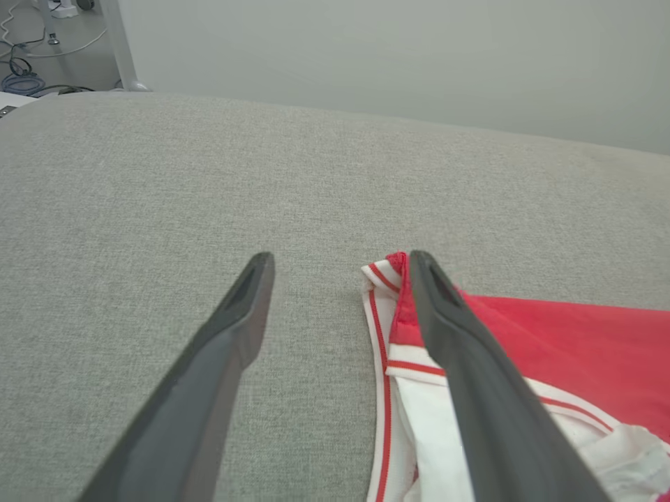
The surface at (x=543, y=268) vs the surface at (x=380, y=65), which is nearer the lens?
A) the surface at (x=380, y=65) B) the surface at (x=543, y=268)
B
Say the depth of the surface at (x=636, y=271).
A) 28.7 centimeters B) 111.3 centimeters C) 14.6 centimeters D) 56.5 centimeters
A
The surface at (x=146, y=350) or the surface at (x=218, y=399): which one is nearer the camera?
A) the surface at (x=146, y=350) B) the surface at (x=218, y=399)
B
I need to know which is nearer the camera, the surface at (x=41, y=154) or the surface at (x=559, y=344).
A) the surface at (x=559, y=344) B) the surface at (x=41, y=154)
A
